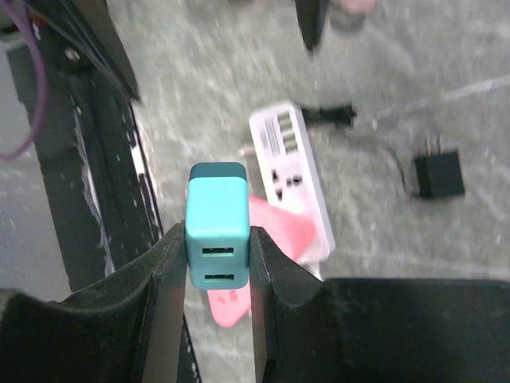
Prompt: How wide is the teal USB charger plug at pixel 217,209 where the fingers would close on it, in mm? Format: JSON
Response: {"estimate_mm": 25}

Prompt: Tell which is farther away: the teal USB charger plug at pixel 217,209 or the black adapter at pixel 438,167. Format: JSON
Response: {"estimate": "black adapter"}

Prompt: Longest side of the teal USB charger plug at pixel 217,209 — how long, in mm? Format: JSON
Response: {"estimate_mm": 56}

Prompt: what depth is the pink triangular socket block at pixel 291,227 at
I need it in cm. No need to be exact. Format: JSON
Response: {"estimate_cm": 31}

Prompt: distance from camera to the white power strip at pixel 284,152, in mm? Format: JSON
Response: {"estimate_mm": 342}

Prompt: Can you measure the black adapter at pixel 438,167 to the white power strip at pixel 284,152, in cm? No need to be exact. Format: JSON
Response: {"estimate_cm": 16}

